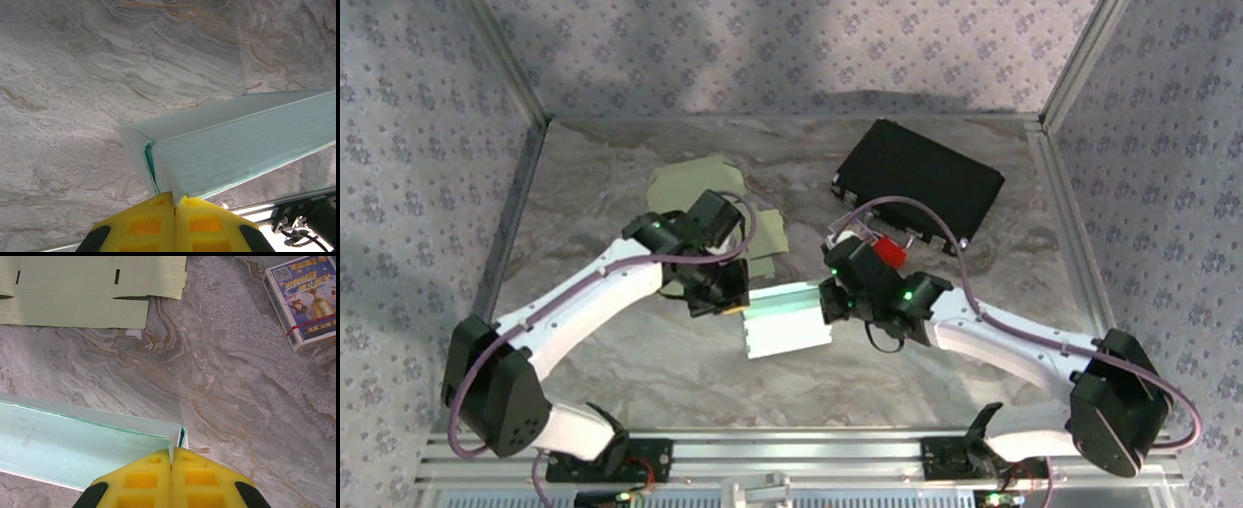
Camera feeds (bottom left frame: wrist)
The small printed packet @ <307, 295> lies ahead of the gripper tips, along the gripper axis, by 140 mm.
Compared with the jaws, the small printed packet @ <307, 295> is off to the right.
